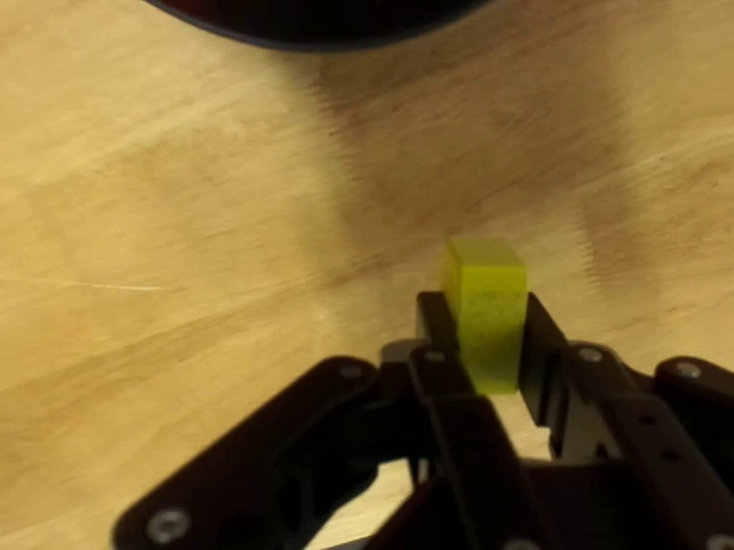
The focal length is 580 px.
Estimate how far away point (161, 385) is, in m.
0.268
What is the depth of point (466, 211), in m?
0.237
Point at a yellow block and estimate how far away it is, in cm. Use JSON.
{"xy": [483, 267], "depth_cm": 15.0}
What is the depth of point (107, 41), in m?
0.210
